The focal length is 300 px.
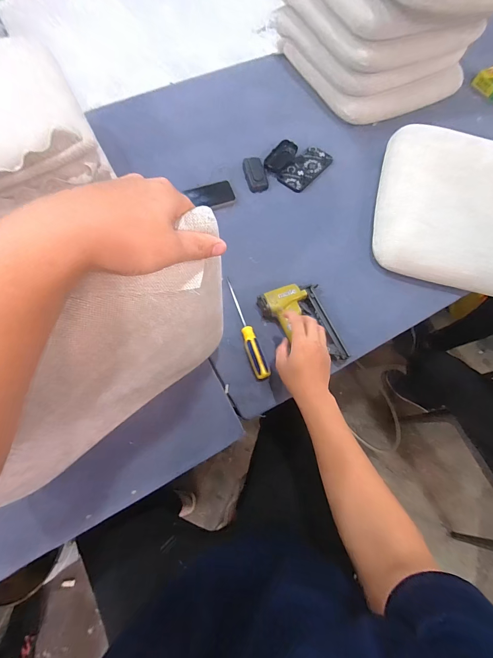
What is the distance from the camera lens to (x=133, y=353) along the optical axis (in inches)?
12.77

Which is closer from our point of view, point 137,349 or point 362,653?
point 362,653

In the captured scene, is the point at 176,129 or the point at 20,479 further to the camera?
the point at 176,129

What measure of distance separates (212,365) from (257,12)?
1903mm

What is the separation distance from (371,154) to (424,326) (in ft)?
3.08

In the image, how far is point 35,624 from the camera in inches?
42.59

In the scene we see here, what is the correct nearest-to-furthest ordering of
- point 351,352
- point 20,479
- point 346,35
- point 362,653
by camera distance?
point 362,653 → point 20,479 → point 351,352 → point 346,35

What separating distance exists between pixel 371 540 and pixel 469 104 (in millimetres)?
1315

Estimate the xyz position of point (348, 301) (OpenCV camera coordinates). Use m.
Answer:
(0.234, -0.063, 0.686)

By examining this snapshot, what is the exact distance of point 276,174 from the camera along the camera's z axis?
82.2 cm

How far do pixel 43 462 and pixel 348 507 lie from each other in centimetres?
42.3

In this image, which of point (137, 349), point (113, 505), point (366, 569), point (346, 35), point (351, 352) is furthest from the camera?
point (346, 35)

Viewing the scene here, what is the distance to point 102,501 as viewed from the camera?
1.750 feet

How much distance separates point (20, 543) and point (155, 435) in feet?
0.92

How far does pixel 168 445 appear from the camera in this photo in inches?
22.49

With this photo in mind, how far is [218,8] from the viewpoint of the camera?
156.8 cm

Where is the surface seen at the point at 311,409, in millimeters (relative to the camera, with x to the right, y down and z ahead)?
(105, 132, 486)

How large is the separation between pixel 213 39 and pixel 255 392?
5.854ft

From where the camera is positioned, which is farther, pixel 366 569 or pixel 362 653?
pixel 366 569

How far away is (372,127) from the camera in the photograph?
92.8cm

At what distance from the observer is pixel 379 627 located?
0.829 feet

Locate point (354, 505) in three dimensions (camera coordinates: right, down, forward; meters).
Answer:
(0.146, 0.238, 0.404)

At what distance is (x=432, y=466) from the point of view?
1.38 metres
